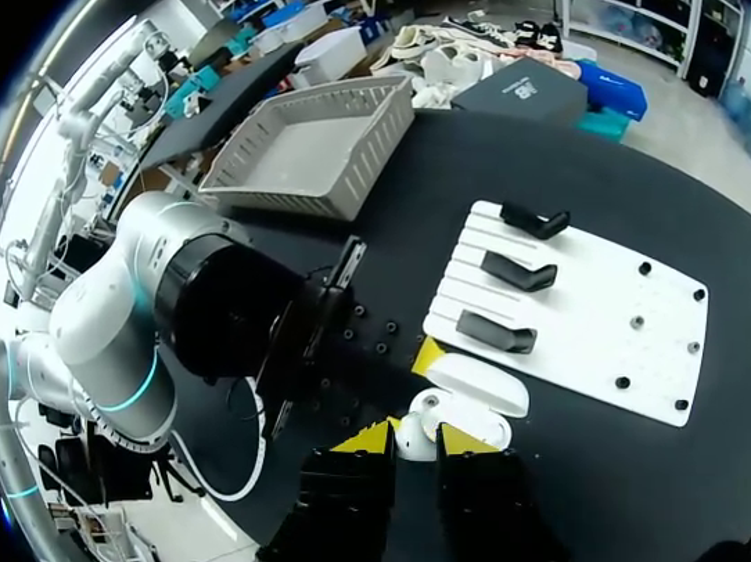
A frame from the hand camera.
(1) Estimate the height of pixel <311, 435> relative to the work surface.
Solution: Approximately 0.0 inches.
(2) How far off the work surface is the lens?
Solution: Approximately 10.9 inches.
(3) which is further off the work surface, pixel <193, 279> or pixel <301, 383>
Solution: Pixel <193, 279>.
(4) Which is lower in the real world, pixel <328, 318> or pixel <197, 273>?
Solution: Pixel <328, 318>.
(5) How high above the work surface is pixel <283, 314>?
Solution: Approximately 6.0 inches.
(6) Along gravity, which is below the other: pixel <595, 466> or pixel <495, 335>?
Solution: Pixel <595, 466>.
